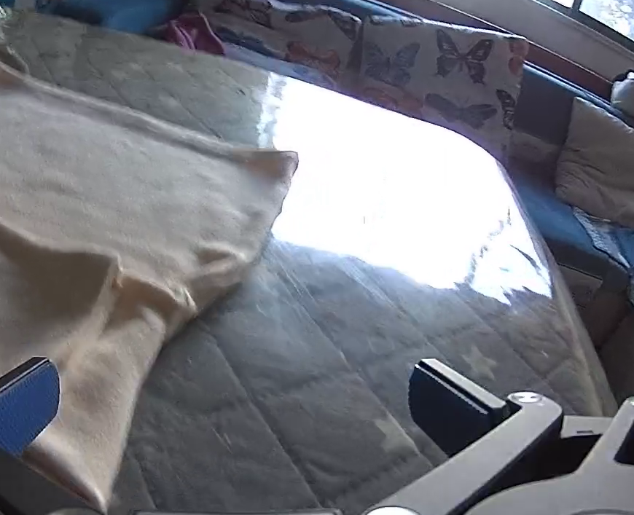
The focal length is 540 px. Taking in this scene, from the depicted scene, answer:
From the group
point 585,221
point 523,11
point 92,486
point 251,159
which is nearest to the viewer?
point 92,486

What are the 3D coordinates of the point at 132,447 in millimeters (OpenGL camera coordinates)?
(-63, -67, -174)

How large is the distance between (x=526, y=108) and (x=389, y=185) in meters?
1.714

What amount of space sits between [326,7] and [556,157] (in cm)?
103.4

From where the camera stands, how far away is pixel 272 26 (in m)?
1.736

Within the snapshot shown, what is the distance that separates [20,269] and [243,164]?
0.216 meters

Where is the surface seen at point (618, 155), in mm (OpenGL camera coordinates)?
(1185, 374, -1854)

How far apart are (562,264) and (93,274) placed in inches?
59.96

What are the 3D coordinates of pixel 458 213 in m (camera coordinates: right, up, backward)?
(0.122, 0.036, -0.455)

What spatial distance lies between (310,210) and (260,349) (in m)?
0.150

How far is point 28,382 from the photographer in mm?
105

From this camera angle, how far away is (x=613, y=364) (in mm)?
1462

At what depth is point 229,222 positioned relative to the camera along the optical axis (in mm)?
315

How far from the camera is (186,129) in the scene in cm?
41.9

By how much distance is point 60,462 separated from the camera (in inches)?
5.63

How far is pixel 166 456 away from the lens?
0.177 meters

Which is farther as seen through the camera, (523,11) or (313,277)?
(523,11)

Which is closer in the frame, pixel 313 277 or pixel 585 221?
pixel 313 277

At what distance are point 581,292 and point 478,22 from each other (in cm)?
128.4

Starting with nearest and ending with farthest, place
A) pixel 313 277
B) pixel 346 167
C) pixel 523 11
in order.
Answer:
pixel 313 277
pixel 346 167
pixel 523 11

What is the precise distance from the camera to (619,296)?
1482 millimetres

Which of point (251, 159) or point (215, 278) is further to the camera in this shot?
point (251, 159)

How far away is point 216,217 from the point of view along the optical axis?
31.6cm
